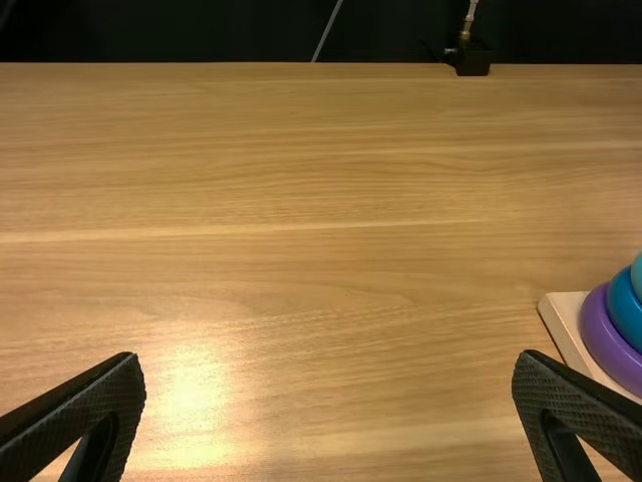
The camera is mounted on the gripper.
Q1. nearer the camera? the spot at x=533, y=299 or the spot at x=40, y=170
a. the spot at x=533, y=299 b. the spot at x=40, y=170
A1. a. the spot at x=533, y=299

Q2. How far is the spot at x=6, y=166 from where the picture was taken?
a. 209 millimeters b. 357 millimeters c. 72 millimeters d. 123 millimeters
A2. b. 357 millimeters

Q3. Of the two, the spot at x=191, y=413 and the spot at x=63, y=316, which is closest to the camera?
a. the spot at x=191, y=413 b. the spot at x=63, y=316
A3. a. the spot at x=191, y=413

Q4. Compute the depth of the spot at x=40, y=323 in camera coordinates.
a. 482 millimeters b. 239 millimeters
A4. b. 239 millimeters

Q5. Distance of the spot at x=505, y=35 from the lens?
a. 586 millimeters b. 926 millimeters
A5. a. 586 millimeters

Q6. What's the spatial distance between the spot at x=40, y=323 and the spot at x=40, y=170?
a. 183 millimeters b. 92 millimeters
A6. a. 183 millimeters

